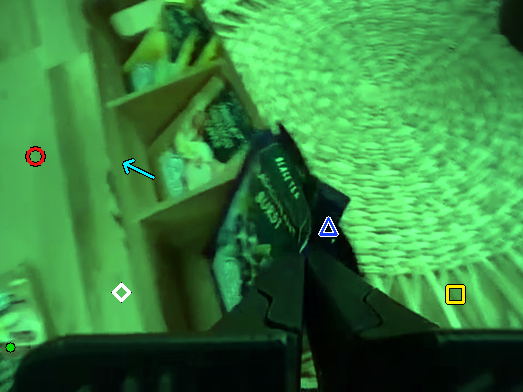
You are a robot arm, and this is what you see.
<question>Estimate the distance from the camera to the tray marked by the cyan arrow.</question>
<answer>7.0 inches</answer>
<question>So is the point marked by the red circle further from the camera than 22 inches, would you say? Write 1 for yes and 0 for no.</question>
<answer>0</answer>
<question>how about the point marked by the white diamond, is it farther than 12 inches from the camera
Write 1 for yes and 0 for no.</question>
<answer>0</answer>
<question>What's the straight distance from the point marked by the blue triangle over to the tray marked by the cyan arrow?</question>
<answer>4.4 inches</answer>
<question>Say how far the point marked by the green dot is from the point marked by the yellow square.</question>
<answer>9.2 inches</answer>
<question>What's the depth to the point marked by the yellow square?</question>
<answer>6.5 inches</answer>
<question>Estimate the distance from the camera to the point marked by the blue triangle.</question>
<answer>4.4 inches</answer>
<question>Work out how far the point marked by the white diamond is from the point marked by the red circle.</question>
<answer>5.5 inches</answer>
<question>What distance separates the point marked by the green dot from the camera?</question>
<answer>7.6 inches</answer>
